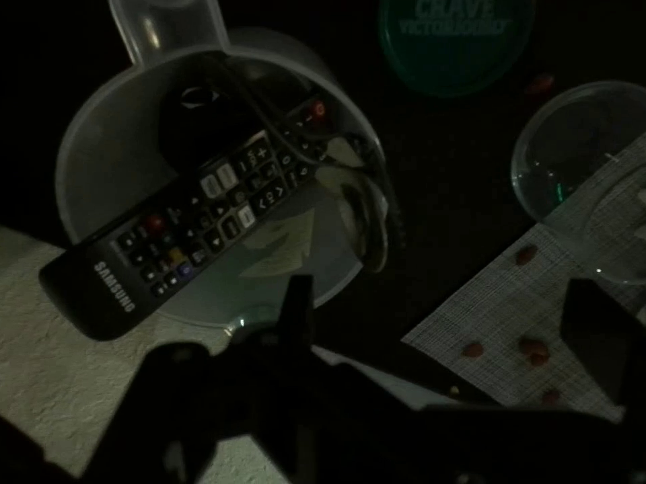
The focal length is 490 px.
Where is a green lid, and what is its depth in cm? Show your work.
Location: (453, 41)
Endpoints: (383, 48), (523, 48)
Size in the image = 523 − 383 = 140 px
Actual size ≈ 7.8 cm
Distance = focal length × actual size / size in the image = 490 × 7.8 / 140 = 27.3 cm
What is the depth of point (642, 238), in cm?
34.2
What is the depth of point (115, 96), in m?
0.168
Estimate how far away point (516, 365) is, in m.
0.415
